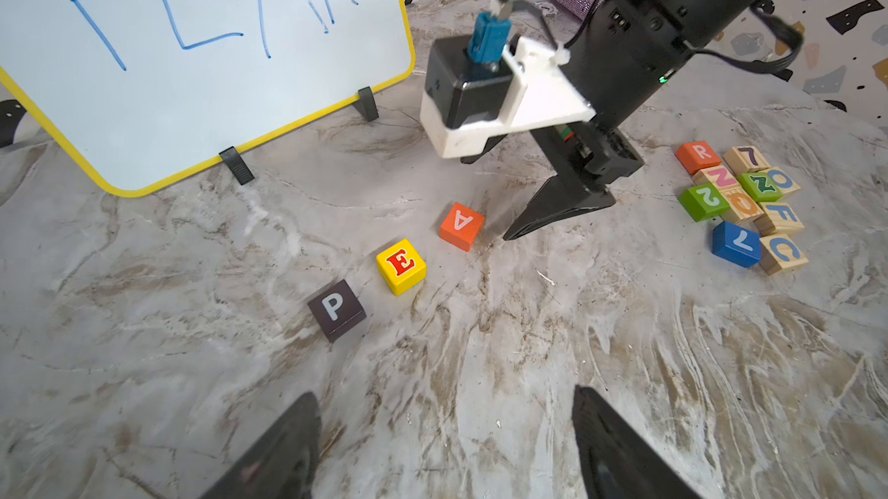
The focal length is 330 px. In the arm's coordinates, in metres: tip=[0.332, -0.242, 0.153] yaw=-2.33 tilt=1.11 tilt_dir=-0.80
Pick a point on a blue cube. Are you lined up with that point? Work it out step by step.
Blue cube: pixel (734, 240)
Spot straight below the gripper: (433, 447)
Gap right in the picture ~ 0.263 m
Gap up in the picture ~ 0.144 m
Picture right, in the arm's axes = (cos(yaw), sin(yaw)) = (cos(-2.33), sin(-2.33)) = (-0.688, -0.725)
Picture up, in the arm's axes = (-sin(yaw), cos(yaw)) = (0.725, -0.688)
Move = gap right * picture right + gap up * picture up = 0.263 * (-0.688, -0.725) + 0.144 * (0.725, -0.688) = (-0.077, -0.290) m
New position = tip + move = (0.332, -0.242) + (-0.077, -0.290) = (0.255, -0.532) m
Distance to move = sqrt((-0.077)**2 + (-0.290)**2) = 0.300 m
Lined up (within 0.02 m)? 0.300 >= 0.02, so no
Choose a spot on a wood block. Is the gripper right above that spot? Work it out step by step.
Wood block: pixel (784, 256)
Spot straight below the gripper: (433, 447)
Gap right in the picture ~ 0.302 m
Gap up in the picture ~ 0.131 m
Picture right, in the arm's axes = (cos(yaw), sin(yaw)) = (cos(-2.33), sin(-2.33)) = (-0.688, -0.725)
Picture up, in the arm's axes = (-sin(yaw), cos(yaw)) = (0.725, -0.688)
Move = gap right * picture right + gap up * picture up = 0.302 * (-0.688, -0.725) + 0.131 * (0.725, -0.688) = (-0.113, -0.309) m
New position = tip + move = (0.332, -0.242) + (-0.113, -0.309) = (0.219, -0.551) m
Distance to move = sqrt((-0.113)**2 + (-0.309)**2) = 0.329 m
Lined up (within 0.02 m)? 0.329 >= 0.02, so no
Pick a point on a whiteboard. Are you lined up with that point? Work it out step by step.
Whiteboard: pixel (176, 31)
Spot straight below the gripper: (433, 447)
Gap right in the picture ~ -0.202 m
Gap up in the picture ~ 0.239 m
Picture right, in the arm's axes = (cos(yaw), sin(yaw)) = (cos(-2.33), sin(-2.33)) = (-0.688, -0.725)
Picture up, in the arm's axes = (-sin(yaw), cos(yaw)) = (0.725, -0.688)
Move = gap right * picture right + gap up * picture up = -0.202 * (-0.688, -0.725) + 0.239 * (0.725, -0.688) = (0.312, -0.018) m
New position = tip + move = (0.332, -0.242) + (0.312, -0.018) = (0.644, -0.260) m
Distance to move = sqrt(0.312**2 + (-0.018)**2) = 0.313 m
Lined up (within 0.02 m)? 0.313 >= 0.02, so no
